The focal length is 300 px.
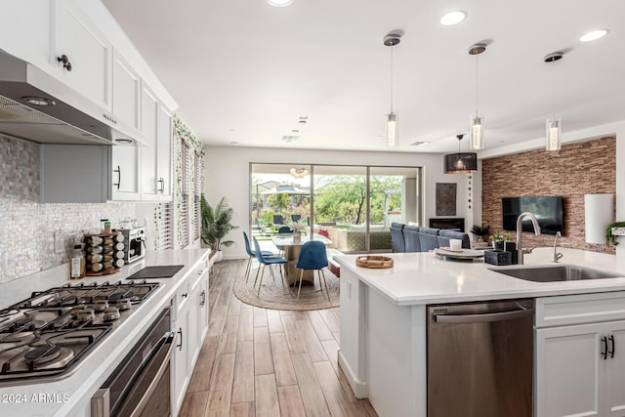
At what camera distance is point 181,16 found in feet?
7.10

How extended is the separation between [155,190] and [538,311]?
2.74 metres

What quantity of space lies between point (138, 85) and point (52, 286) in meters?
1.34

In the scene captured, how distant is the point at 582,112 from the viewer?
468 cm

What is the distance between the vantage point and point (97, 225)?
2285mm

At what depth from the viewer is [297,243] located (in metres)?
5.00

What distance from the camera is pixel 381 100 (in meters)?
4.02

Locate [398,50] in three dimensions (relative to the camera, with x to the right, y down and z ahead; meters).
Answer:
(0.75, -1.38, 2.65)

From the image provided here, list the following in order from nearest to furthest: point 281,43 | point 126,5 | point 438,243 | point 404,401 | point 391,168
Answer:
point 404,401, point 126,5, point 281,43, point 438,243, point 391,168

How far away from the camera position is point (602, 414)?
5.74ft

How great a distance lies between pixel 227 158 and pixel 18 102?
21.1ft

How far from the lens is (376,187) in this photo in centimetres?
834

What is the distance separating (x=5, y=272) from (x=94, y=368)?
1.03 meters

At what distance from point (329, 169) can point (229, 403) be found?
21.1ft

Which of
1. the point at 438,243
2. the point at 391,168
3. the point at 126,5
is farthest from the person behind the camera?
the point at 391,168

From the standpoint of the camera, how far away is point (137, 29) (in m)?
2.33

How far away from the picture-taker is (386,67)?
3012 millimetres

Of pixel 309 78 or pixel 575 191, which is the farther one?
pixel 575 191

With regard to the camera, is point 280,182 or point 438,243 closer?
point 438,243

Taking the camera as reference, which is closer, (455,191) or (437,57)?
(437,57)

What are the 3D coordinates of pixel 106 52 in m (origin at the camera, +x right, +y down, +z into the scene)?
(-1.07, -0.82, 1.58)

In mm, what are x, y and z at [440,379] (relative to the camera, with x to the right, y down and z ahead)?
(652, 868, 1540)

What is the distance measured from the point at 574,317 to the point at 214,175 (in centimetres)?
686
